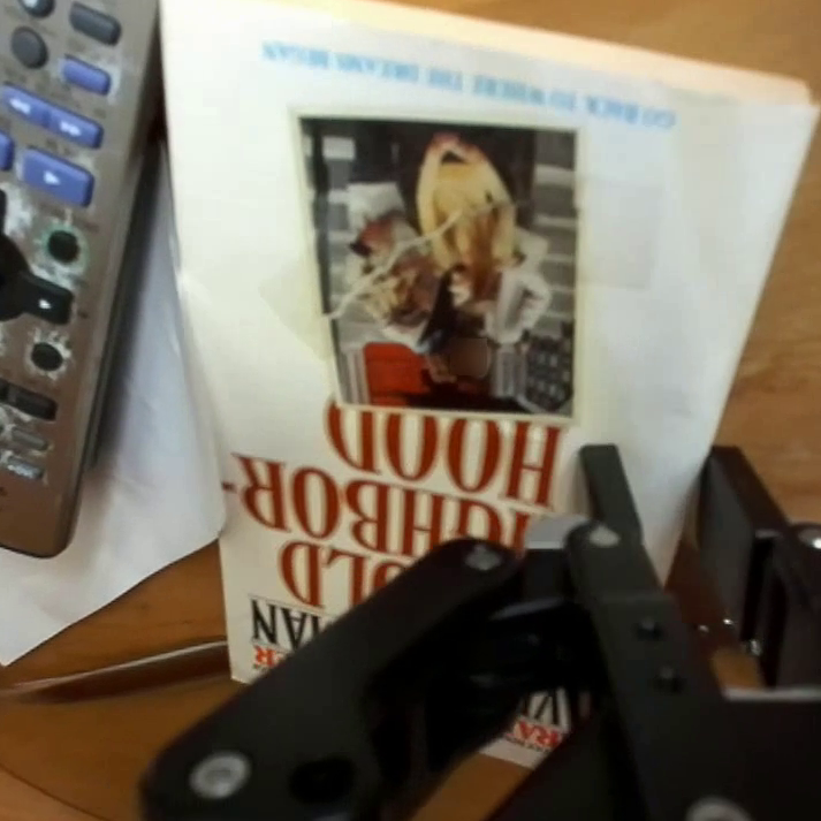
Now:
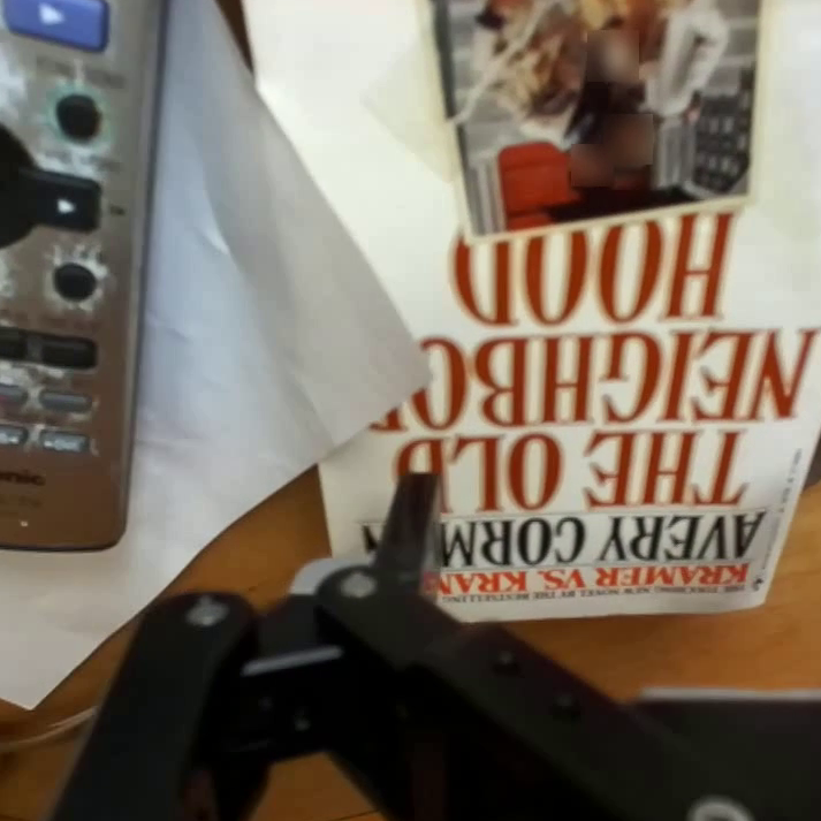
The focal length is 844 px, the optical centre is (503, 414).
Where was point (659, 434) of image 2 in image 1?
hidden
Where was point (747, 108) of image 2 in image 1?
[569, 352]
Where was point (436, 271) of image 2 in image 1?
[314, 421]
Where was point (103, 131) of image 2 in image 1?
[79, 259]
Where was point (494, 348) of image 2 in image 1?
[361, 487]
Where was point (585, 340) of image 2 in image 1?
[437, 498]
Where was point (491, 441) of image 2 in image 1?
[358, 558]
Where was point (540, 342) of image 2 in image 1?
[400, 491]
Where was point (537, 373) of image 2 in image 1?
[397, 514]
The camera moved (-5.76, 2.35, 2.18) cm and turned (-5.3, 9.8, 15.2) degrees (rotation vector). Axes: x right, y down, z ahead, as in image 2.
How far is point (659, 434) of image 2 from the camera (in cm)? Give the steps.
Match in image 1: hidden, so can't triangulate
Depth by eye ~ 17.4 cm
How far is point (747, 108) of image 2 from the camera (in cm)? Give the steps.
Match in image 1: (569, 352)
Lens distortion: small
Corrected for the turn = (569, 352) rotated by (5.3, -9.8, -15.2) degrees = (396, 277)
Parallax in x = 396 - 747 = -351 px
Pixels from centre = 396 - 503 = -107 px
Depth = (focal length * move right - pixels from centre * move ahead) / parallax = (844 * (-5.76) - (-107) * 2.18) / (-351) = (-4861.44 - (-233.26)) / (-351) = -4628.18 / (-351) = 13.2 cm
